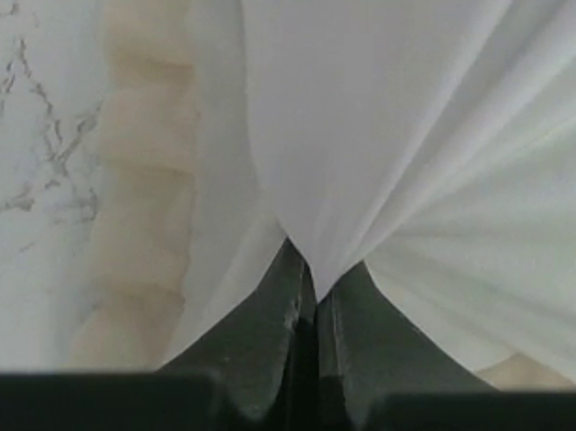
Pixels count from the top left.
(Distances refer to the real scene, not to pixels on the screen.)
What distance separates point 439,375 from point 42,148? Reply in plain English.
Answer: 24.3 centimeters
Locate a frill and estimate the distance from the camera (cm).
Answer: 154,23, 30.7 centimeters
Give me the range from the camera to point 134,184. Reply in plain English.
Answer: 29.9 centimeters from the camera.
